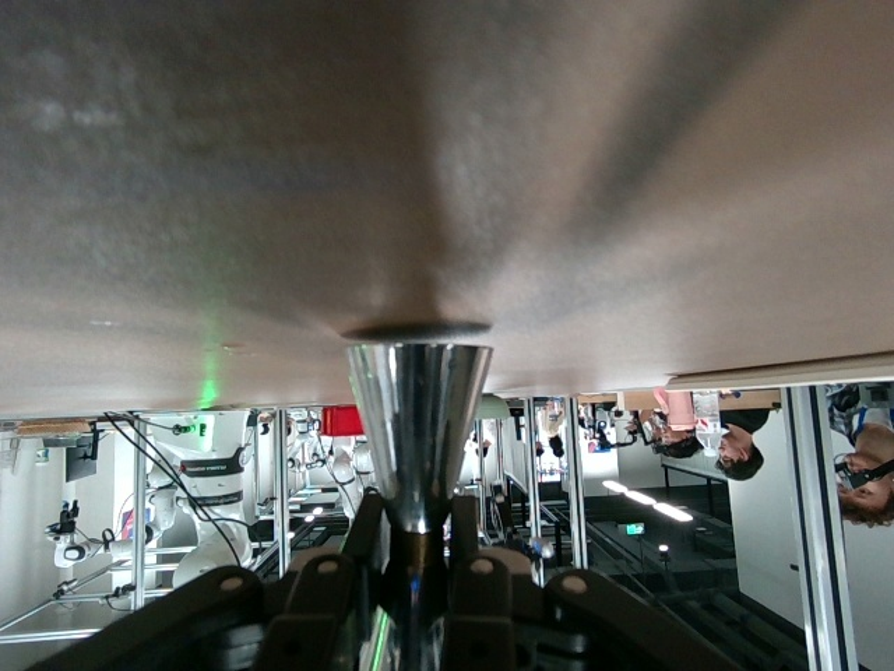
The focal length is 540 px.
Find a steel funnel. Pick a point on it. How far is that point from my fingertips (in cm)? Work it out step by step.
Where the fingertips would meet: at (417, 546), depth: about 16.4 cm
Steel funnel: at (416, 392), depth: about 12.6 cm
Ahead = object depth - fingertip depth = 12.6 - 16.4 = -3.8 cm
Right of the fingertips: about 0.2 cm
Down from the fingertips: about -5.1 cm
Distance = sqrt(ahead^2 + right^2 + down^2) = sqrt((-3.8)^2 + 0.2^2 + (-5.1)^2) = 6.4 cm
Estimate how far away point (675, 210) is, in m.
0.06
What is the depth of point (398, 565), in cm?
13.0
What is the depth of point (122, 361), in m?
0.20
